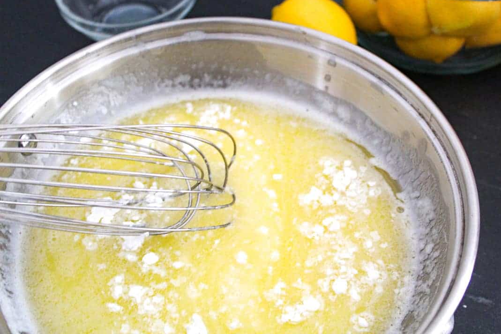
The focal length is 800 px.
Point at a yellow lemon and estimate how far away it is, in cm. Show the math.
Pixel: (315, 15)
Endpoints: (275, 6), (355, 27)
Apparent span = √((355 - 275)² + (27 - 6)²) = 83 px
Real span ≈ 7.6 cm
Distance = focal length × real span / apparent span = 800 × 7.6 / 83 = 73.3 cm
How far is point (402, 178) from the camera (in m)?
0.699
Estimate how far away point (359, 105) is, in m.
0.726
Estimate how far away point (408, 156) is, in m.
0.694
